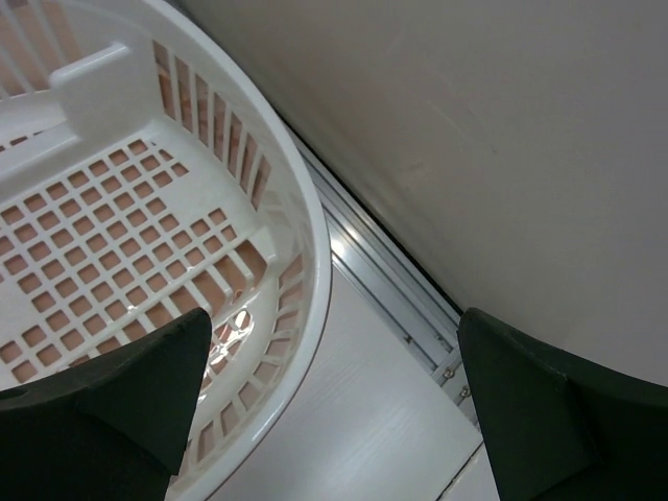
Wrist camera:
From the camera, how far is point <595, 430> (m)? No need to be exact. Approximately 0.07 m.
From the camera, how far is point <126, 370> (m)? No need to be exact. Approximately 0.09 m.
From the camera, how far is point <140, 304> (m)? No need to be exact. Approximately 0.40 m.
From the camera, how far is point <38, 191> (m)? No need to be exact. Approximately 0.40 m.
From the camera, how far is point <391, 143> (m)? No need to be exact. Approximately 0.39 m.
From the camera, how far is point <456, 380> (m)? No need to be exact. Approximately 0.47 m.
